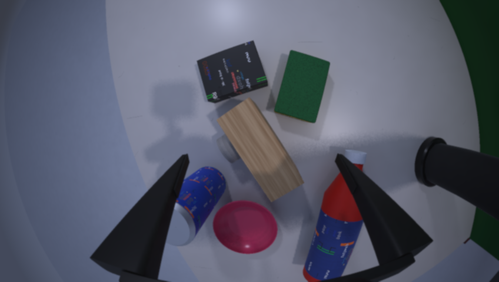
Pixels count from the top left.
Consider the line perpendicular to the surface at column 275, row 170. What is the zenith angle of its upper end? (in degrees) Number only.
0

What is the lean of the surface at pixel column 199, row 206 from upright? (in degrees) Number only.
0

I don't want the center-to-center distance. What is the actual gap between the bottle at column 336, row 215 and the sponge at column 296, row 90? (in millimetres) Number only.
55

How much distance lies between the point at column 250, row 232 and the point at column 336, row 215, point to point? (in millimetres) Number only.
140

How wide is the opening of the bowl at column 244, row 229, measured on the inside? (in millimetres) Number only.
95

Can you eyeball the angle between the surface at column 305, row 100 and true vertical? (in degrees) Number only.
90

